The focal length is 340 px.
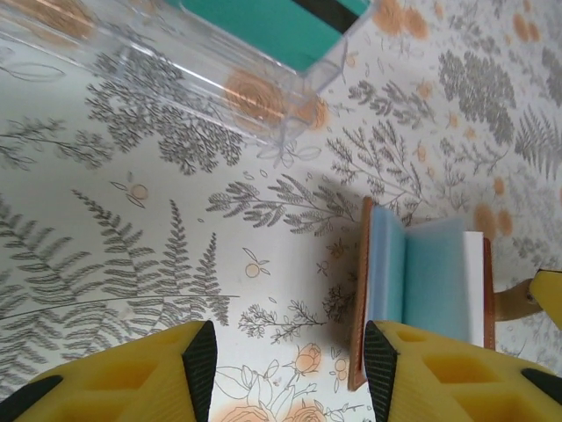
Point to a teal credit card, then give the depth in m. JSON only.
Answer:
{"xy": [264, 21], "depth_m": 0.168}

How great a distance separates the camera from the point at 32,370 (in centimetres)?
13.7

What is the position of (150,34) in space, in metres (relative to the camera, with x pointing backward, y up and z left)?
(-0.182, 0.095, 0.072)

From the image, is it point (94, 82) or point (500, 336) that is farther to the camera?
point (500, 336)

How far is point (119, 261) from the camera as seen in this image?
15.9 centimetres

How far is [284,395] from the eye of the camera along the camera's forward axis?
194 mm

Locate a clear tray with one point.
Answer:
(290, 98)

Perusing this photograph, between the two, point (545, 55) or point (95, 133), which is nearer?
point (95, 133)

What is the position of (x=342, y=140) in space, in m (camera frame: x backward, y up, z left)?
(-0.247, 0.051, -0.043)

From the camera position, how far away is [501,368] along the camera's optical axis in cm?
6.4

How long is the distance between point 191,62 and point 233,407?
0.19m

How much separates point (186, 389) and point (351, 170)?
20.2 centimetres

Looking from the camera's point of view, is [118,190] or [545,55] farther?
[545,55]

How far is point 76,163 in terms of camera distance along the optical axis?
155 mm

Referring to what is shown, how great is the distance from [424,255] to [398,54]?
18.5 cm

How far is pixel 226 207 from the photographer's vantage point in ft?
0.63

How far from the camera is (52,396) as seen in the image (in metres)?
0.06

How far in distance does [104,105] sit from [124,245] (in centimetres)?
6.9

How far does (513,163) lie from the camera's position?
385 millimetres
